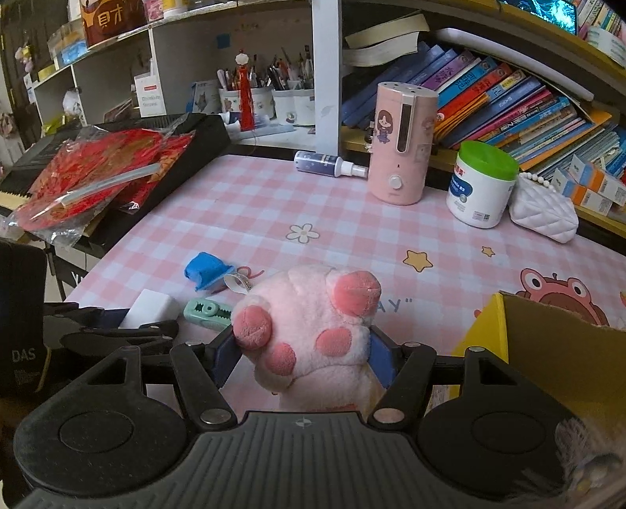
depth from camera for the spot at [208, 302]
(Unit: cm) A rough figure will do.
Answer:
27 centimetres
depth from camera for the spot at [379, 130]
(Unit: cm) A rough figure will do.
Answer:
36 centimetres
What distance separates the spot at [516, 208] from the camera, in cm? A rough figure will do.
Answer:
36 centimetres
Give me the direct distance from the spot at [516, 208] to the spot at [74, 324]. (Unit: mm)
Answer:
535 millimetres
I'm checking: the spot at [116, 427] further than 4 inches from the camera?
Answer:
no
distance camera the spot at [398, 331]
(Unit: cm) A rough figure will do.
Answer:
26 centimetres
